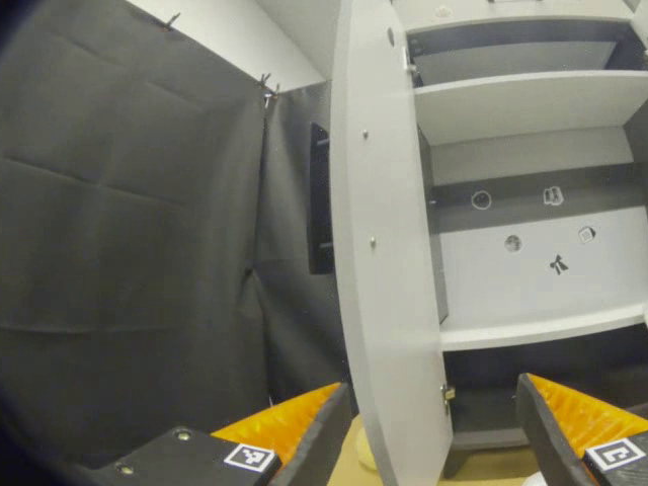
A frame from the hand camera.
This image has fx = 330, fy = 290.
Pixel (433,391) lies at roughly 359 millimeters from the camera.
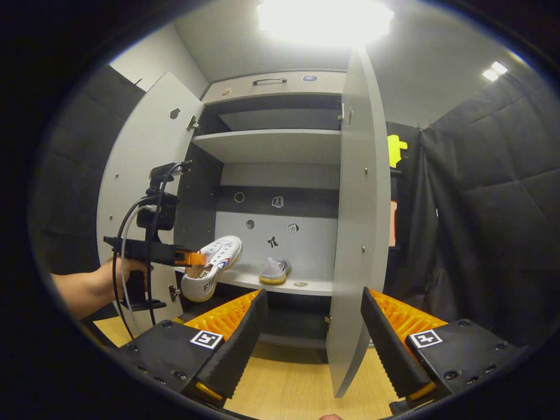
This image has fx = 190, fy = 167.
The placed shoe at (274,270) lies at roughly 427 millimeters from the camera.
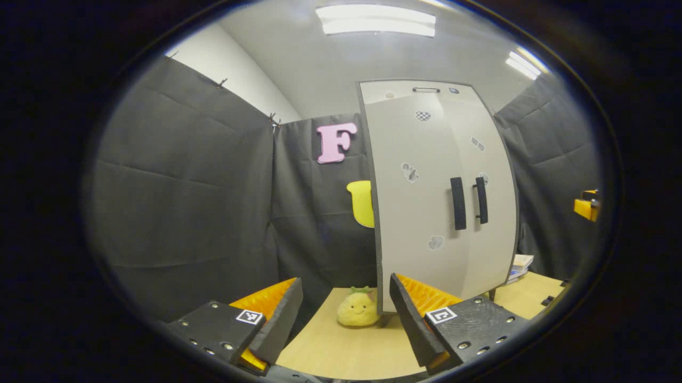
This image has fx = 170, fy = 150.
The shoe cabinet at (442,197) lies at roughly 399 millimeters from the camera.
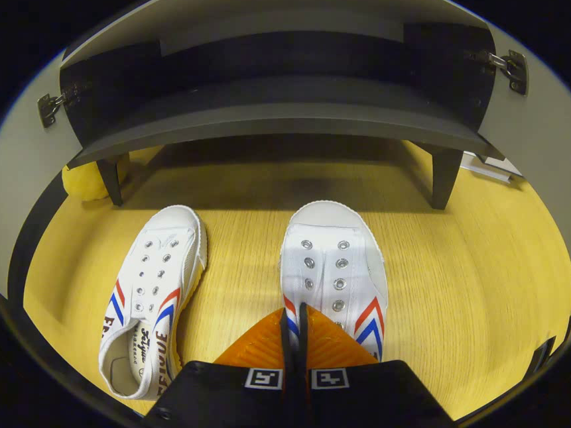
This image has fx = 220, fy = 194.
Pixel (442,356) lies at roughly 102 millimeters from the camera.
